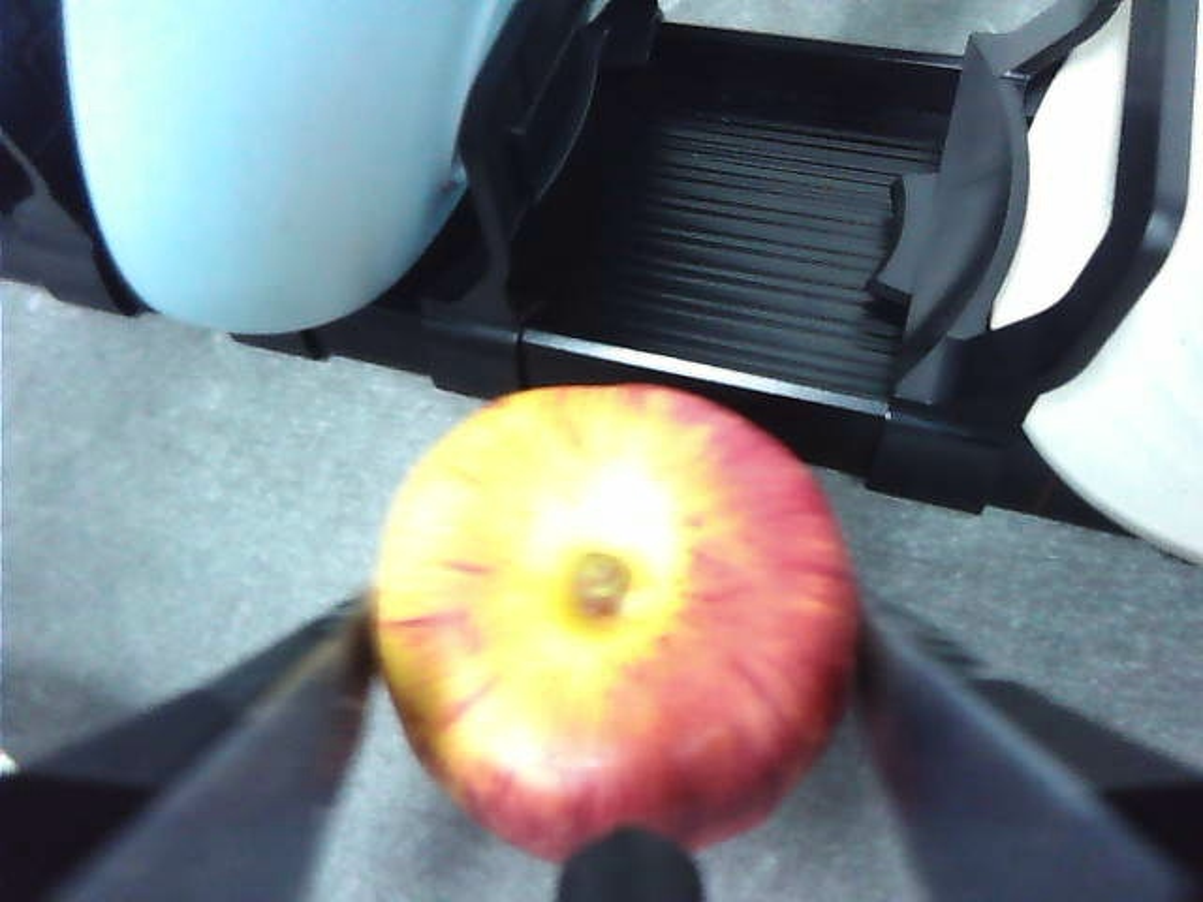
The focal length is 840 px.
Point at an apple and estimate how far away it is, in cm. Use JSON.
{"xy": [615, 615], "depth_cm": 10.7}
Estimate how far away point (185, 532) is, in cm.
18.8
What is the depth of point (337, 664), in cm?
11.1
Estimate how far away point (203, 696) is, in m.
0.09
